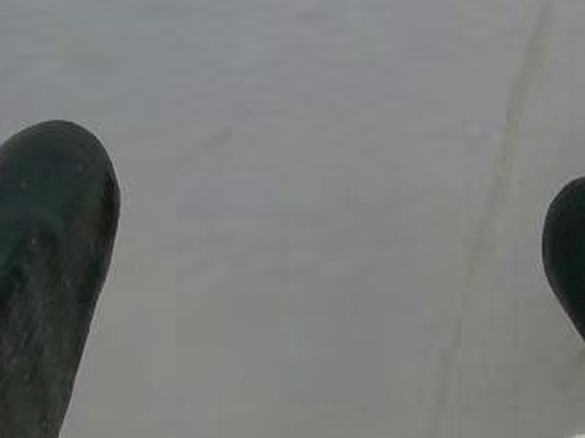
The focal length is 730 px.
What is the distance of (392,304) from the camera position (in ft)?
1.974

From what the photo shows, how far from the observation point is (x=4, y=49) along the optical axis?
34.6cm

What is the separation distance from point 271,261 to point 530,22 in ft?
0.780

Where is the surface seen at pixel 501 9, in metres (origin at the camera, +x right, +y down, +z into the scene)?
(0.133, -0.134, 0.452)

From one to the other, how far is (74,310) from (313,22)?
0.346 metres

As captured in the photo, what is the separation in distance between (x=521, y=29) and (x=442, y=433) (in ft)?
1.567

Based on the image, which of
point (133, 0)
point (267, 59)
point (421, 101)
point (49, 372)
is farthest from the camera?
point (421, 101)

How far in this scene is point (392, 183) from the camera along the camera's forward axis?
0.514 metres

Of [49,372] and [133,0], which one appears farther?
[133,0]

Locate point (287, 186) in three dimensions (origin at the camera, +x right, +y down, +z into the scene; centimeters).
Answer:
(-0.4, -2.2, 47.7)

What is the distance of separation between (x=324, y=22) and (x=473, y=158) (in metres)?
0.179

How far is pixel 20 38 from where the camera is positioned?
346 mm

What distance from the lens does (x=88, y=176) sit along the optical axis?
9.1 centimetres

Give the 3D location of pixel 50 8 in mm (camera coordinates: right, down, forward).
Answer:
(-117, -102, 343)

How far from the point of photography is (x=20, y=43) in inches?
13.70

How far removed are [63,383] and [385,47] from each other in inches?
15.07

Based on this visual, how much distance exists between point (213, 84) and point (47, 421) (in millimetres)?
342

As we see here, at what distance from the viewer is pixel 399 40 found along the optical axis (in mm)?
438

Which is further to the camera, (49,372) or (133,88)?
(133,88)

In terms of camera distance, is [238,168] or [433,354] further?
[433,354]

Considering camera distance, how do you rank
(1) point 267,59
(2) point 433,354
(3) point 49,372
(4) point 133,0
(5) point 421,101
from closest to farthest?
(3) point 49,372, (4) point 133,0, (1) point 267,59, (5) point 421,101, (2) point 433,354

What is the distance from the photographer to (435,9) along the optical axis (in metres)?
0.435

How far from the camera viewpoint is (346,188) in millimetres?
499
